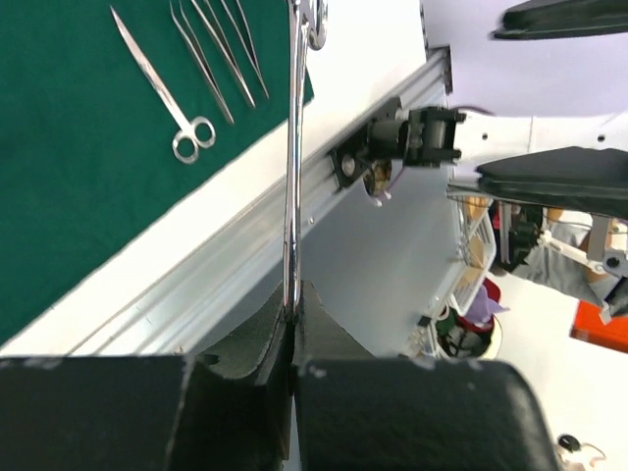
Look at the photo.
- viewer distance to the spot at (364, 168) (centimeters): 60.4
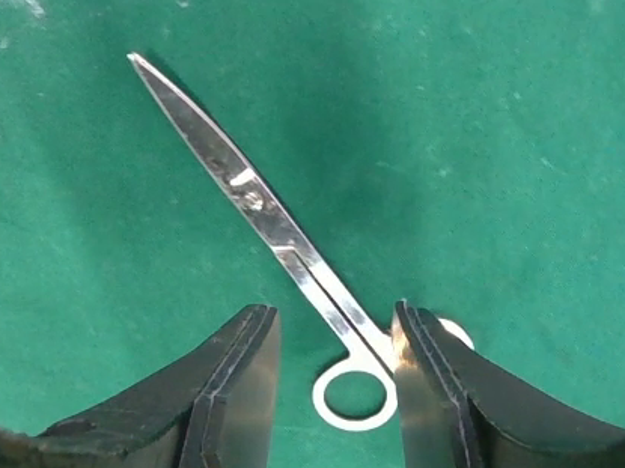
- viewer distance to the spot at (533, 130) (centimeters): 15.9
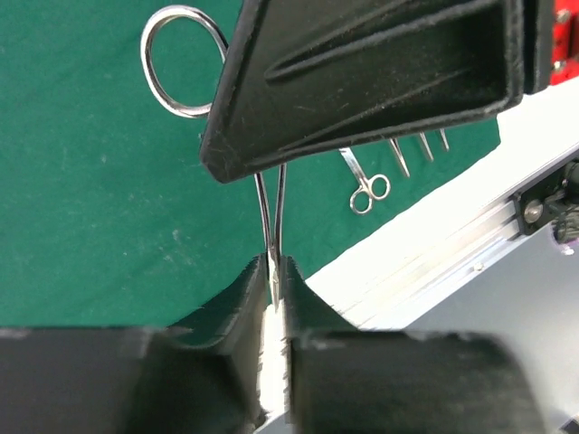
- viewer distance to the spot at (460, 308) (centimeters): 48.0
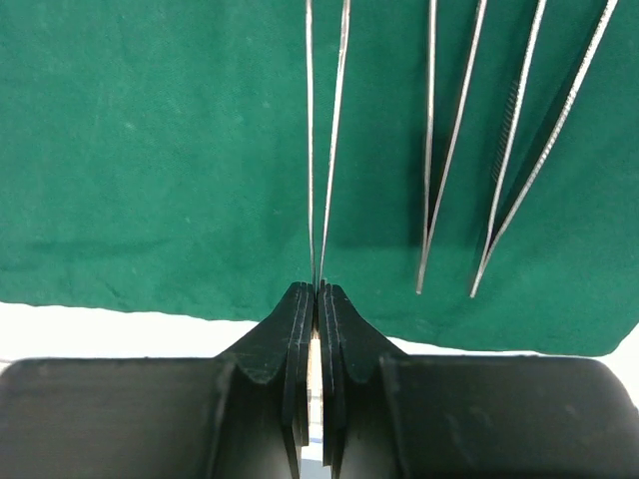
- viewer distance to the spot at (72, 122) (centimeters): 14.9
